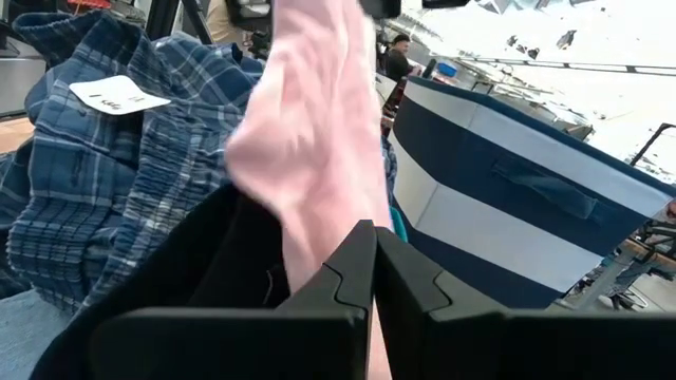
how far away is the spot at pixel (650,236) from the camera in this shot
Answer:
303.0 centimetres.
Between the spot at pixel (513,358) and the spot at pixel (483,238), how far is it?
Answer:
40.3 centimetres.
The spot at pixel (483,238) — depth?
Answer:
40.6 centimetres.
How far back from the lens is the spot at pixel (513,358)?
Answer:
3.5 centimetres.
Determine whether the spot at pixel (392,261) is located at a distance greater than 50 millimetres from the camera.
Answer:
Yes.
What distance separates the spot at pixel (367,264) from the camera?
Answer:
7.8 centimetres.
